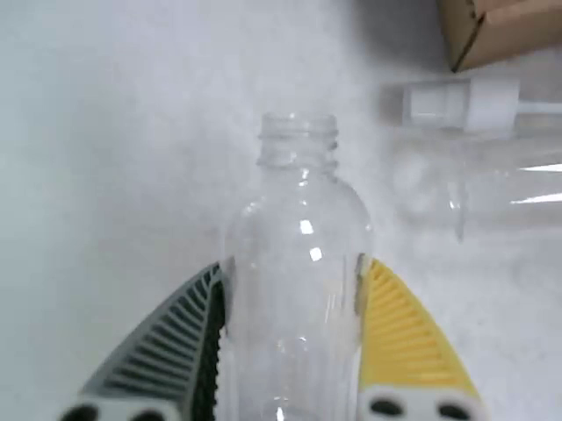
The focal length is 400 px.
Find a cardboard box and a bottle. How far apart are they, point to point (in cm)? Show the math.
Cardboard box: at (475, 43), depth: about 14.1 cm
Bottle: at (295, 241), depth: about 12.4 cm
Offset across the image: about 9.5 cm
Depth offset = 14.1 - 12.4 = 1.7 cm
Total distance = sqrt(offset across the image^2 + depth offset^2) = sqrt(9.5^2 + 1.7^2) = 9.7 cm
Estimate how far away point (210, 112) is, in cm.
20.5
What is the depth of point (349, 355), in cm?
12.8
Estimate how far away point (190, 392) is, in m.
0.10
